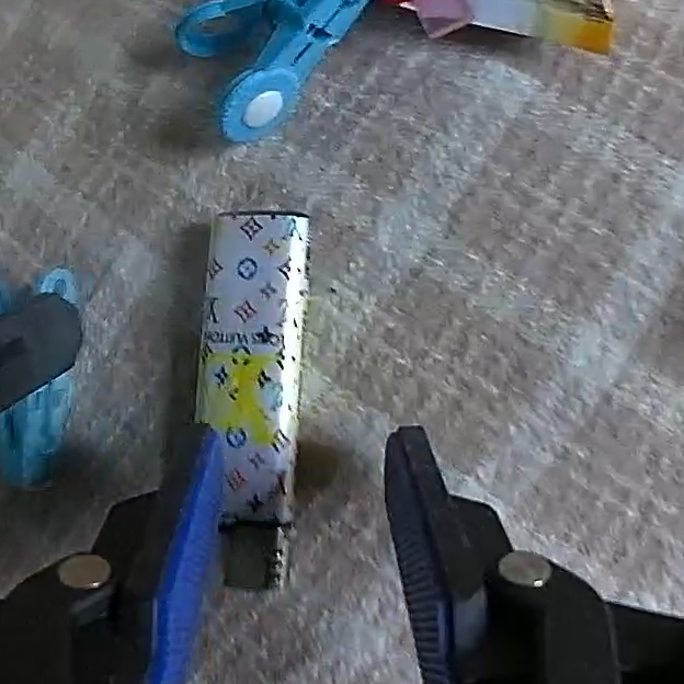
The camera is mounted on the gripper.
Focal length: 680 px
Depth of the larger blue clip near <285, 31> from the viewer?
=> about 137mm
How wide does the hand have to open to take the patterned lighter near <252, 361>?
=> about 21mm
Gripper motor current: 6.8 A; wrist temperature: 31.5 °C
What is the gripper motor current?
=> The gripper motor current is 6.8 A.
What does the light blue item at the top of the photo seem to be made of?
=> Plastic
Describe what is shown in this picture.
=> A white lighter-like object with a colorful monogram pattern and a yellow patch lies on a checked, cloth-like surface between two gripper jaws, with light blue clip-like items and part of a colorful packet nearby.
